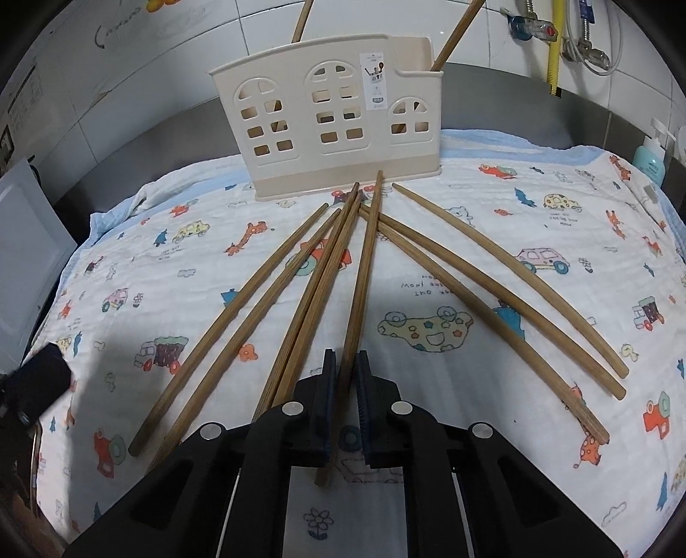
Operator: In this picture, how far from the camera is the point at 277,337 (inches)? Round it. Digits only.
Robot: 6
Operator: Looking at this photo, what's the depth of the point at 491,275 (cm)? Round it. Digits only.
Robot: 15
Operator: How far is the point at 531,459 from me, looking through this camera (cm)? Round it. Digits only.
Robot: 8
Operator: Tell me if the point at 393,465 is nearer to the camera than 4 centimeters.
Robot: no
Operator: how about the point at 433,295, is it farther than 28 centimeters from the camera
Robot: no
